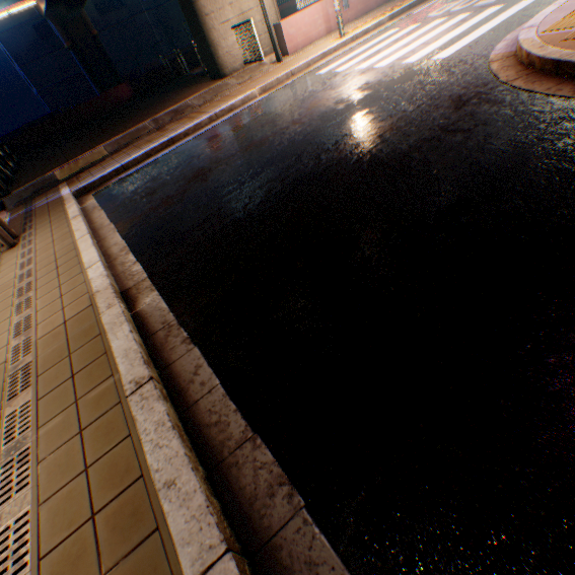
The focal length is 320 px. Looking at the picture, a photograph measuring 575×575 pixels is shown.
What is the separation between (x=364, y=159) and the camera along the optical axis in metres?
4.54

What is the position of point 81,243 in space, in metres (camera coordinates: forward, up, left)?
(5.24, 0.70, 3.34)

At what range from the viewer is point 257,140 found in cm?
687

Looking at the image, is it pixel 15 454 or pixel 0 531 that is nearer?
pixel 0 531

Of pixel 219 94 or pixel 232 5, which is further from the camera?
pixel 232 5

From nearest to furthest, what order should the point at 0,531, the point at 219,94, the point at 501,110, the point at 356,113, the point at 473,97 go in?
the point at 0,531 < the point at 501,110 < the point at 473,97 < the point at 356,113 < the point at 219,94

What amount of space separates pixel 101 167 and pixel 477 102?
30.0ft

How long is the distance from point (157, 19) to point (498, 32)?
180ft

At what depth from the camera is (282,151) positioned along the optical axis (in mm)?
5865

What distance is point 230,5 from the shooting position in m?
11.8

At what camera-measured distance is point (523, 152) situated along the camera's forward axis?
343 centimetres

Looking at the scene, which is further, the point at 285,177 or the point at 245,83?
the point at 245,83

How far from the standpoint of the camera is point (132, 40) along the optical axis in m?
43.5

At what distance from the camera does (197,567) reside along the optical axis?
1.47 m

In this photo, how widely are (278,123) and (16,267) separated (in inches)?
227

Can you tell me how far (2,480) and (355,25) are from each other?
15.5m

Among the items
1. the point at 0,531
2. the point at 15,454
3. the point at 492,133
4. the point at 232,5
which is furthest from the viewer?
the point at 232,5

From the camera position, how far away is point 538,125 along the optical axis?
371 cm

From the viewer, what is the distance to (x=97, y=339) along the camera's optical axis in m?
3.12

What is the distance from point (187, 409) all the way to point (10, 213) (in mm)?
9972

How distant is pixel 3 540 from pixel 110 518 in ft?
2.51

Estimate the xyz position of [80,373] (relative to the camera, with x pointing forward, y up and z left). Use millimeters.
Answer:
(2818, -769, 1837)

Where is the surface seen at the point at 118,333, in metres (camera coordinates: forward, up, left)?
(3.08, -0.44, 1.63)
